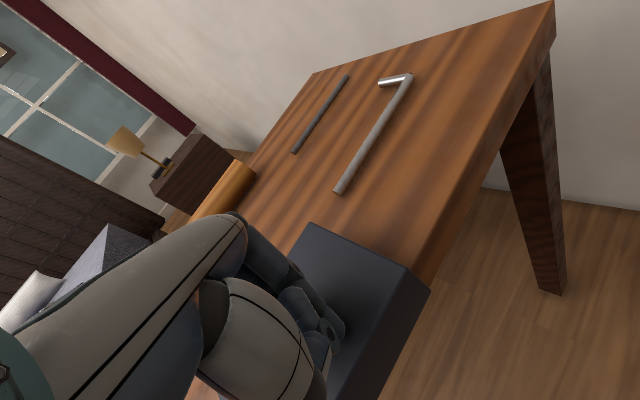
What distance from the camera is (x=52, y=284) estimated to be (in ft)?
5.71

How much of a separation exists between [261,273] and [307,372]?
5.9 cm

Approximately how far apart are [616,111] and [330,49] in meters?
0.71

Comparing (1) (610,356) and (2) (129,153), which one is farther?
(2) (129,153)

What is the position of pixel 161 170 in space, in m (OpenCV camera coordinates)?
(-1.297, -0.241, 2.117)

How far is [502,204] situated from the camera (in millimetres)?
929

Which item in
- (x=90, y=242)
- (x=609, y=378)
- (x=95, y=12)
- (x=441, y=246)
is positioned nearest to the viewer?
(x=441, y=246)

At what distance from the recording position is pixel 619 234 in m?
0.70

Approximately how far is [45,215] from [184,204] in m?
0.99

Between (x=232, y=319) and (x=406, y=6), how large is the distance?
0.72 metres

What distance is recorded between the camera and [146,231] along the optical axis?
7.536ft

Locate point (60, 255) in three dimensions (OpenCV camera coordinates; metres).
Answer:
(-2.001, 0.428, 1.995)

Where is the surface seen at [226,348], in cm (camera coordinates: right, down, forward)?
(-2.5, 4.0, 7.0)

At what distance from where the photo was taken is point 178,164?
1909 millimetres

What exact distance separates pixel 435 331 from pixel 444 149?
2.695ft

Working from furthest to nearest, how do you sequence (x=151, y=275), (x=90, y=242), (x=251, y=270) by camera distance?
(x=90, y=242) → (x=251, y=270) → (x=151, y=275)

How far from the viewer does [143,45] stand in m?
1.78

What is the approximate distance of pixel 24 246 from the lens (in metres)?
1.86

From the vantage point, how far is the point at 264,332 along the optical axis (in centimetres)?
7.6

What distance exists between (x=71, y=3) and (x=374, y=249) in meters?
2.85

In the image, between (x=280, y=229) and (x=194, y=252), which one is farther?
(x=280, y=229)

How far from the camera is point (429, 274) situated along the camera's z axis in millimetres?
206

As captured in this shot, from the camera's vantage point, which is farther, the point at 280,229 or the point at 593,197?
the point at 593,197
